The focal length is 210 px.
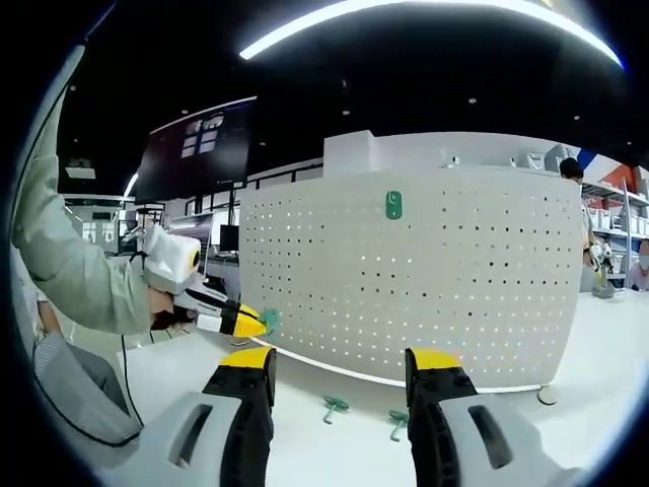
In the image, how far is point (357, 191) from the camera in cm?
34.6

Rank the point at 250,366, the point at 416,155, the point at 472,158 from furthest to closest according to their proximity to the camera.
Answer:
the point at 416,155 > the point at 472,158 > the point at 250,366

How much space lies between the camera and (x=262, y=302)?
0.463 meters

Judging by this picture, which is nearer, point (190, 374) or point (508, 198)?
point (508, 198)

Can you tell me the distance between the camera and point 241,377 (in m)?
0.069

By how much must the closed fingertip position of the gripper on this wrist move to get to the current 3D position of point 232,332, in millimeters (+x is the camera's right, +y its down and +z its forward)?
(-140, 48, 105)

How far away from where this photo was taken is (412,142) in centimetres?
256.5

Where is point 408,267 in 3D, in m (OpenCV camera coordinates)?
(0.111, 0.027, 0.314)

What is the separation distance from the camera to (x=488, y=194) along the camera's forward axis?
25.1cm

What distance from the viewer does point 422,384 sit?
0.073 meters

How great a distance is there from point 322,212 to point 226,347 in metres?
0.387

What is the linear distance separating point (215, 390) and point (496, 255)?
13.46 inches

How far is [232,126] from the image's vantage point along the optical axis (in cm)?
58.7

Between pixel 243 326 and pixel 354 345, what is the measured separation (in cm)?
20.5

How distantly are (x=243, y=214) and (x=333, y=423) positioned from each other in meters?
0.470

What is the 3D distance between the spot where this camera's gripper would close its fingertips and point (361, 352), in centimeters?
26.3

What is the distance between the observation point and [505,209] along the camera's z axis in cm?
23.9

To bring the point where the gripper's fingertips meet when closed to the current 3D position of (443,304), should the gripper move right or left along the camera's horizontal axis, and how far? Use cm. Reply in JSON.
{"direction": "right", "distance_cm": 15.3}

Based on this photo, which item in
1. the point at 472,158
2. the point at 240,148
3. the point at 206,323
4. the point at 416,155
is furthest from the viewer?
the point at 416,155

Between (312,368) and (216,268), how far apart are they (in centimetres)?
263.4

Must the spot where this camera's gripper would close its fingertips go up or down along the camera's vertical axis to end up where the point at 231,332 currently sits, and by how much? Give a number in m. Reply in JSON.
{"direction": "down", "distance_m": 0.048}

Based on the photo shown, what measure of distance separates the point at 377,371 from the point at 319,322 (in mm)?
145

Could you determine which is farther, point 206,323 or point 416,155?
point 416,155

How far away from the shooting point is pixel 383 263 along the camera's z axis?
33.2 centimetres

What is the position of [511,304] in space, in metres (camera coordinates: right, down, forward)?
(0.268, 0.084, 0.237)

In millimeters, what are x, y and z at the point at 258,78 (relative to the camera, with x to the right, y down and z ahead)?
(-923, -2042, 1834)
